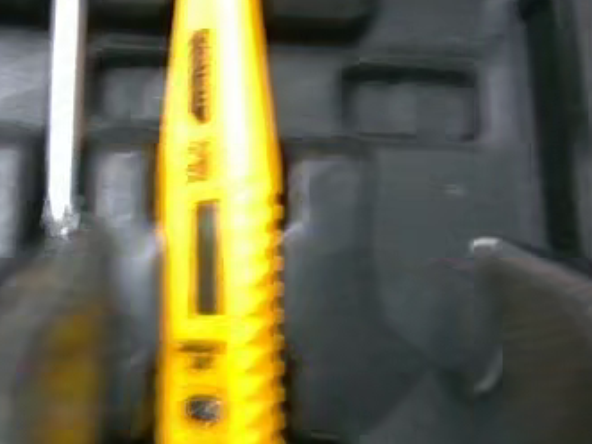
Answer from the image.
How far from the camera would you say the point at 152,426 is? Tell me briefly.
The point at 152,426 appears at a camera distance of 10.6 cm.

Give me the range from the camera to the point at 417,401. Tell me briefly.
In camera coordinates, the point at 417,401 has a depth of 10.5 cm.

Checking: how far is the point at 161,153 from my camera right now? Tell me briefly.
The range from the camera to the point at 161,153 is 10.8 cm.

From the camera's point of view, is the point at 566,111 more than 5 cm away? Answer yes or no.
yes

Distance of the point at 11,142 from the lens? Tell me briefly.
In this image, the depth of the point at 11,142 is roughly 10.2 cm.

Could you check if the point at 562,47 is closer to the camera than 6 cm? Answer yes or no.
no

